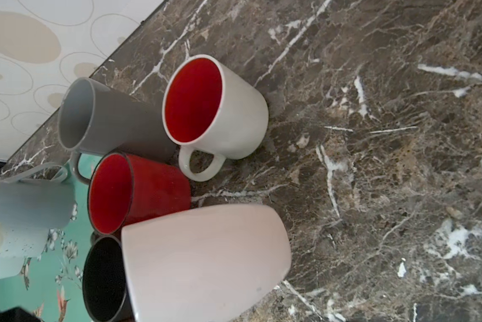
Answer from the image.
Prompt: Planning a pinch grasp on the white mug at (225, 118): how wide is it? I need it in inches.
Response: It measures about 3.8 inches.

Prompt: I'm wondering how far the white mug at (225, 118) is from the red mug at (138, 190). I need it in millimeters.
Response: Around 124 millimeters, point to point.

